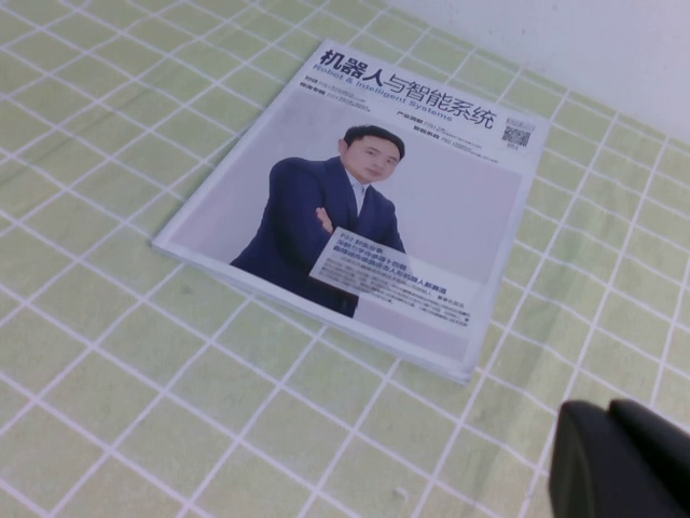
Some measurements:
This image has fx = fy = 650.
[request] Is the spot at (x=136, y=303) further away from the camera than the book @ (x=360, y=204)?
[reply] No
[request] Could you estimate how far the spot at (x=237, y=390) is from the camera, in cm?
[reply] 36.3 cm or so.
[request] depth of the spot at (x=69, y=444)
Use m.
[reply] It's about 0.330 m away.
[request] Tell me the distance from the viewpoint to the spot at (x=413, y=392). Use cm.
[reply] I'd say 38.1 cm.
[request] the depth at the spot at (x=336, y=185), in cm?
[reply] Close to 47.6 cm.
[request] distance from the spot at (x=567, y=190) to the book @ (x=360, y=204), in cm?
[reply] It comes to 17.3 cm.
